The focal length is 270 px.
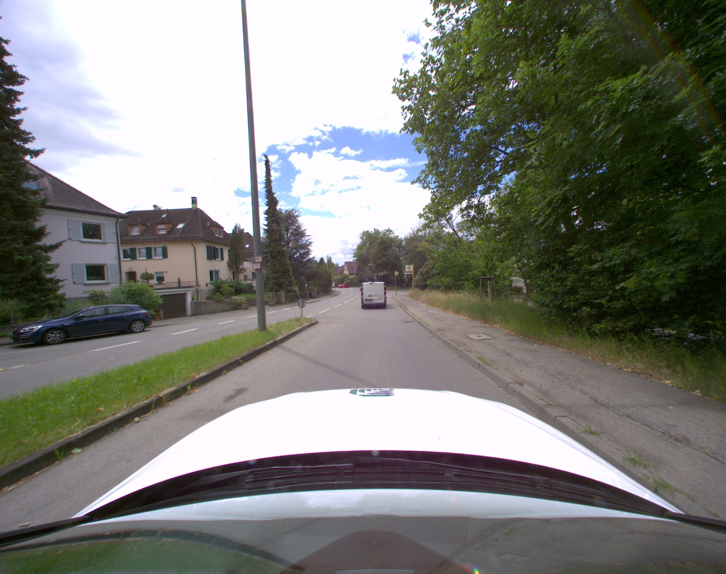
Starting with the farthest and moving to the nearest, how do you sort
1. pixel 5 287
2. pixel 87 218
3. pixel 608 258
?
pixel 87 218 → pixel 5 287 → pixel 608 258

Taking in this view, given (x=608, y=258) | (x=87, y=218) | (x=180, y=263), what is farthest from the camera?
(x=180, y=263)

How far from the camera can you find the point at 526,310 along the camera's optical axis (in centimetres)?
775

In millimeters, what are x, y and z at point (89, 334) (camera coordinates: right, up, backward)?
(-12129, -2108, -11810)

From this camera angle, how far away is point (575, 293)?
5.96 meters

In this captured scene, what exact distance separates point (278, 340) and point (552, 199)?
765 centimetres

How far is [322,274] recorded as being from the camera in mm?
46446

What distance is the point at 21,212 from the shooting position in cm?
1374

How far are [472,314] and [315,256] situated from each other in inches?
1609

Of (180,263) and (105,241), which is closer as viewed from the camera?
(105,241)

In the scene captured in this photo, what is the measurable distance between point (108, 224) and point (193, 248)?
1129cm

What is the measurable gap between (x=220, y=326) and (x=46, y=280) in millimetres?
10301

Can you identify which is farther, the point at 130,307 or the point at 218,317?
the point at 218,317

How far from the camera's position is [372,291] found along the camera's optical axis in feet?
62.6

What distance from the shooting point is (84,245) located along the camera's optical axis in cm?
1814

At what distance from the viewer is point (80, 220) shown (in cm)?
1799

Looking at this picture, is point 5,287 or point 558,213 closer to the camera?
point 558,213

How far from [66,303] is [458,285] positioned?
934 inches

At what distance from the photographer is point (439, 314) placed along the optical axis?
40.9 ft

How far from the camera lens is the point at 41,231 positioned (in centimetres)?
1403

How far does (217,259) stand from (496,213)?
33.1 metres

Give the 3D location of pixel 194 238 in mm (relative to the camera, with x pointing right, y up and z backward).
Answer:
(-19035, 5066, -29861)

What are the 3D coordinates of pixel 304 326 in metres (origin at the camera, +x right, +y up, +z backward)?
(-2.46, -1.55, -10.48)
